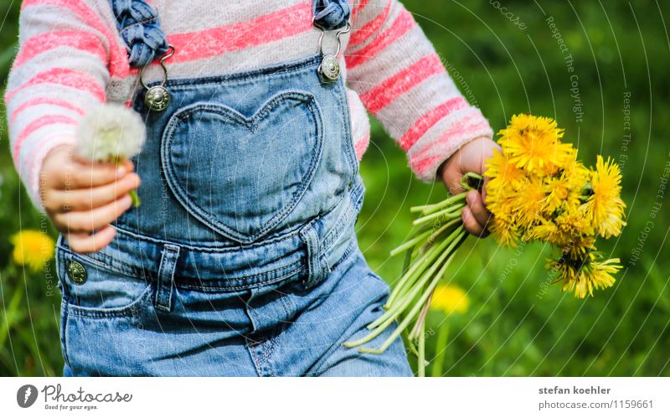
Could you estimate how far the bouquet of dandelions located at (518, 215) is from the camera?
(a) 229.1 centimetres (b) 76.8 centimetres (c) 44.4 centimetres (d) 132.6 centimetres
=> b
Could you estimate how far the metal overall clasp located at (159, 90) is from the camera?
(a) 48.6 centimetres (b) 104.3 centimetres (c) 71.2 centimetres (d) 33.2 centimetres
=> c
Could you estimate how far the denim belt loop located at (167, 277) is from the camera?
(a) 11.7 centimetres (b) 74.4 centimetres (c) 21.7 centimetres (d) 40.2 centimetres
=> b
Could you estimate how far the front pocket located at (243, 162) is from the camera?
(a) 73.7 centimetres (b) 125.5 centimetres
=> a
